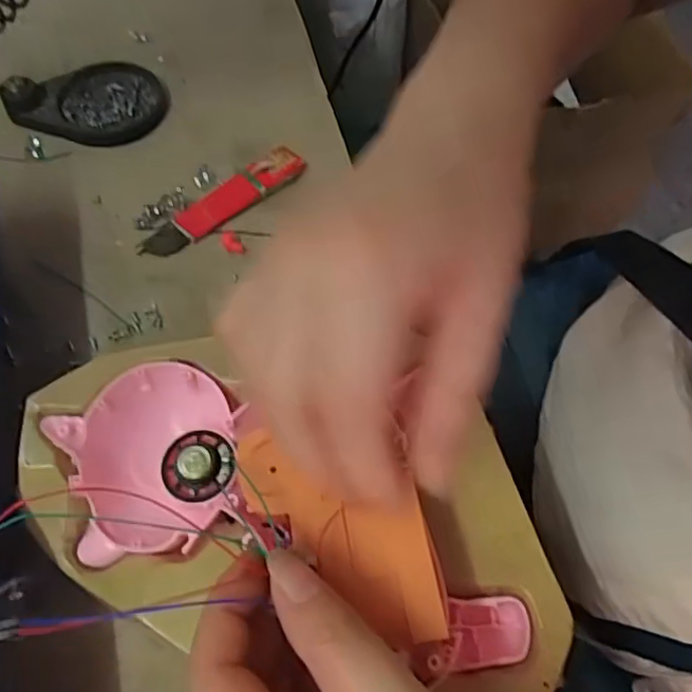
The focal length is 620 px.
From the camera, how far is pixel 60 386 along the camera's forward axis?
0.242m

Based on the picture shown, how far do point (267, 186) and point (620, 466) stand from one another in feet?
0.770

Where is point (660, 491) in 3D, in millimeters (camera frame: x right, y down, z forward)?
(137, 64, 276)

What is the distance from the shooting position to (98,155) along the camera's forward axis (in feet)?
1.191

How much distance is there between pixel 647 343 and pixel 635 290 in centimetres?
3.0

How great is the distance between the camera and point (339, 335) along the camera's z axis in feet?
0.502

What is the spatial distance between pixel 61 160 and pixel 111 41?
0.334ft

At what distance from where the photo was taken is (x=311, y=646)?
16.1 centimetres

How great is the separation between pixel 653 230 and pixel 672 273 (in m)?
0.935

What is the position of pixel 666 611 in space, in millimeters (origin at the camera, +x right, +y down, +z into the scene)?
(135, 112, 269)

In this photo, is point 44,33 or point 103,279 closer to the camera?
point 103,279

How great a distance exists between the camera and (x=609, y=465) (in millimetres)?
302

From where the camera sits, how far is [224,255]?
1.088 feet

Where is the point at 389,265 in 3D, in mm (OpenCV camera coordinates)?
(11, -20, 153)

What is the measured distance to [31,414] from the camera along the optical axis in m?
0.235

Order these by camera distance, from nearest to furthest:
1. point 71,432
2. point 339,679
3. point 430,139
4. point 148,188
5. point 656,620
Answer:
point 339,679 → point 430,139 → point 71,432 → point 656,620 → point 148,188

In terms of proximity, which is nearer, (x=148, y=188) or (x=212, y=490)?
(x=212, y=490)

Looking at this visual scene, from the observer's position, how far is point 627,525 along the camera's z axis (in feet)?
0.928

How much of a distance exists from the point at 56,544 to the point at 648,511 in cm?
24.8

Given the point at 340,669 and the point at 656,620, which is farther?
the point at 656,620

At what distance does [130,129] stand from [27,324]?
5.46 inches

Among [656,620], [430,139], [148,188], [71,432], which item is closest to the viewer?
[430,139]

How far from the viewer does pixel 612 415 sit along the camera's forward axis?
314mm
